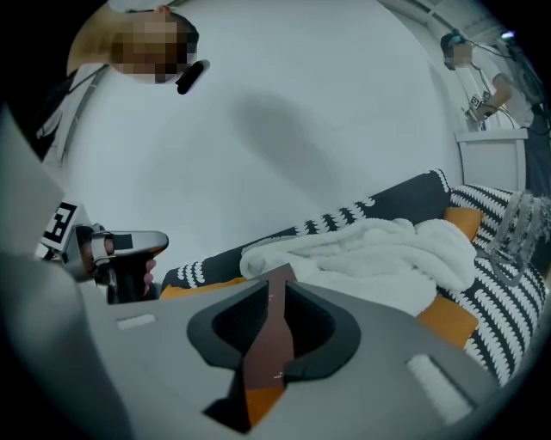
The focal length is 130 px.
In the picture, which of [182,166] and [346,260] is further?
[182,166]

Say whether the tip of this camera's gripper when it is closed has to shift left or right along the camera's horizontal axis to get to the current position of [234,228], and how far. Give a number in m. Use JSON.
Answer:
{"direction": "left", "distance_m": 0.162}

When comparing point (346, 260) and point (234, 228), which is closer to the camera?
point (346, 260)

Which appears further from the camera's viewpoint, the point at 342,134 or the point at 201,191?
the point at 201,191

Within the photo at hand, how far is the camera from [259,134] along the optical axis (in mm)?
414

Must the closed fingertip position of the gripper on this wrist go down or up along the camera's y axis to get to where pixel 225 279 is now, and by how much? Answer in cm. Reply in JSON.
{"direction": "down", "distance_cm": 17.9}

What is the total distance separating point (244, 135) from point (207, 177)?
0.209 m

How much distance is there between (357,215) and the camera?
39.8cm

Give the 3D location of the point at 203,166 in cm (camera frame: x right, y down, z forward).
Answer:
(-28.5, -19.1, 44.6)

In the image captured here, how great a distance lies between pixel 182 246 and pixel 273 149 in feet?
1.916

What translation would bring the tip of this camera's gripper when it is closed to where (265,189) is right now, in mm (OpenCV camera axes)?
(-36, -147, 351)

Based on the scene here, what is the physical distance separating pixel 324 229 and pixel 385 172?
0.347 meters

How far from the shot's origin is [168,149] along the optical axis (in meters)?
0.432

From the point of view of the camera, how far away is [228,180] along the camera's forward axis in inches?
17.95

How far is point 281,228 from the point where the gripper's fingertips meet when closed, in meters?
0.380

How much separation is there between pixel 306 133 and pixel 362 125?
0.225m

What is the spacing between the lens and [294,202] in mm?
464

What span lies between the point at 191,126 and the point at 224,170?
0.247 metres

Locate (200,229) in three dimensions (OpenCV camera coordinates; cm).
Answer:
(-32.8, 5.6, 50.4)

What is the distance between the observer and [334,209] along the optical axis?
1.512 feet

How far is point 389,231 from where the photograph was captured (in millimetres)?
278

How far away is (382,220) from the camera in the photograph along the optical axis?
11.90 inches

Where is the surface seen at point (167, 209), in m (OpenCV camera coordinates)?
(-0.502, -0.030, 0.492)

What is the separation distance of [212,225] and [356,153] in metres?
0.623

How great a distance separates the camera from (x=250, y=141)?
42.1cm
